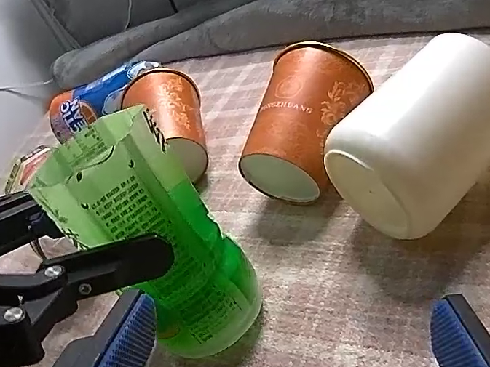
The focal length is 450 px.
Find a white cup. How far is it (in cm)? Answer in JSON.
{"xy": [421, 140], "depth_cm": 19.1}
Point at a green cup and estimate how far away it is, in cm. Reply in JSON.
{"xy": [113, 183], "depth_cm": 15.8}
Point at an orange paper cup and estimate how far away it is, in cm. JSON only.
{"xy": [167, 91], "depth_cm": 33.6}
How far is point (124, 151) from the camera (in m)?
0.16
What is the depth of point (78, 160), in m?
0.18
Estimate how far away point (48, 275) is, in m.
0.14
